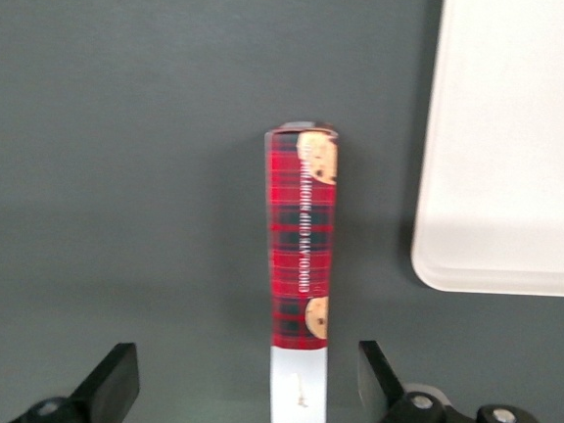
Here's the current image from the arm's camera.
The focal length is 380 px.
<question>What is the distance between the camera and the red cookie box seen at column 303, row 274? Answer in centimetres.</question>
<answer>roughly 24.0 centimetres</answer>
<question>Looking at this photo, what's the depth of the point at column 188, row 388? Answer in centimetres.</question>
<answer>roughly 37.2 centimetres</answer>
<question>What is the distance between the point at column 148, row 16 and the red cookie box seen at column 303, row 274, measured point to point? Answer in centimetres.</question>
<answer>roughly 22.4 centimetres</answer>
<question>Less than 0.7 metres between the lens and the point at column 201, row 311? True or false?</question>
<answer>true</answer>
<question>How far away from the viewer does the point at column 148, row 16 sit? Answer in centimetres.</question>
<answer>roughly 28.6 centimetres</answer>
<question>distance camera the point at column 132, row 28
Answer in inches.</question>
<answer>roughly 11.4 inches</answer>
